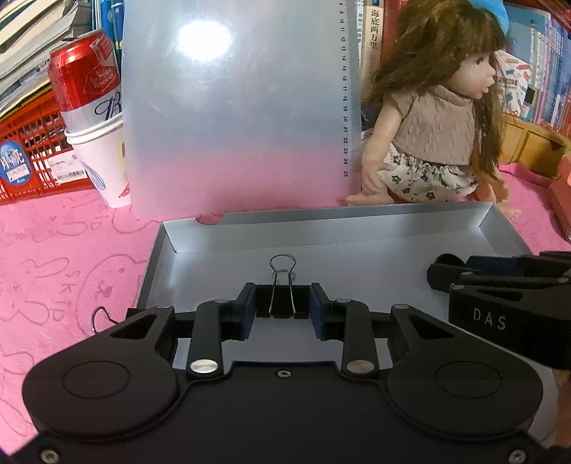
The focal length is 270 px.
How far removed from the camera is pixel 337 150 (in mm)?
244

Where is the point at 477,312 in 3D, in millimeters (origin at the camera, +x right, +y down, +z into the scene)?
(91, 41, 96)

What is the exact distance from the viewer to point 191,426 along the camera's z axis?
0.04 meters

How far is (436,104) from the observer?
208 mm

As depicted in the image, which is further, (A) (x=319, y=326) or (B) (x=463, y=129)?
(B) (x=463, y=129)

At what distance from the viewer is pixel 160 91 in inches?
7.79

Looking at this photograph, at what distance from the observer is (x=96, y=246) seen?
0.21 m

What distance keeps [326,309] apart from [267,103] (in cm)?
19.2

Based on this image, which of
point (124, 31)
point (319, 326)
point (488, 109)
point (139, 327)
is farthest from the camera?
point (488, 109)

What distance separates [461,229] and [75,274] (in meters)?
0.36

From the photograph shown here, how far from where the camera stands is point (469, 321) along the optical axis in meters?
0.10

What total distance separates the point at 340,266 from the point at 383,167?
4.54 inches

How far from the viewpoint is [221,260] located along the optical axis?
0.20 meters

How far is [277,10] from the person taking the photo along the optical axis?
190 millimetres

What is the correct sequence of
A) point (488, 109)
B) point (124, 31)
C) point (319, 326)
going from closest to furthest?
point (319, 326) → point (124, 31) → point (488, 109)

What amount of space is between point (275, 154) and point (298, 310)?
0.15 meters

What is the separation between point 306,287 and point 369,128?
0.18 metres

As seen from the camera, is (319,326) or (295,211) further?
(295,211)

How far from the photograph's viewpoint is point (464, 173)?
0.826ft

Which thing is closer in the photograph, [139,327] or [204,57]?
[139,327]

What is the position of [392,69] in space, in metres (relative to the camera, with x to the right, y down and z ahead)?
(0.100, -0.144, 0.202)

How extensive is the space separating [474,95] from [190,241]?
0.947 feet

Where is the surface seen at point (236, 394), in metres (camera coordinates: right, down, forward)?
(-0.011, 0.038, 0.050)
